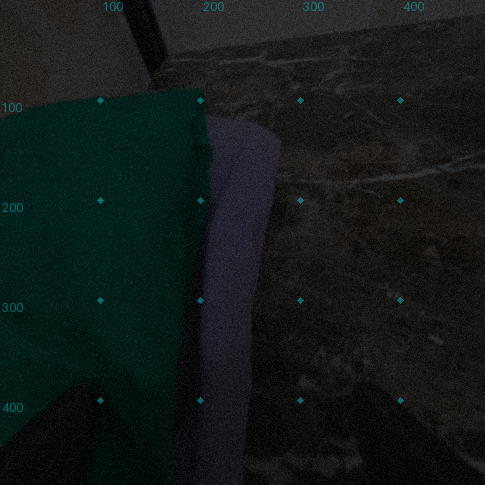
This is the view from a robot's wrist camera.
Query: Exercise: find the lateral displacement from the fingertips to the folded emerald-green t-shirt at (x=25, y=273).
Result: left by 8.5 centimetres
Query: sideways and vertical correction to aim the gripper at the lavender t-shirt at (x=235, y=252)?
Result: right by 0.7 centimetres, up by 2.0 centimetres
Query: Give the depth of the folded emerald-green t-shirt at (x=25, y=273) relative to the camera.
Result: ~11.9 centimetres
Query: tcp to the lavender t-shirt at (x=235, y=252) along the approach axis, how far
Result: ~6.0 centimetres
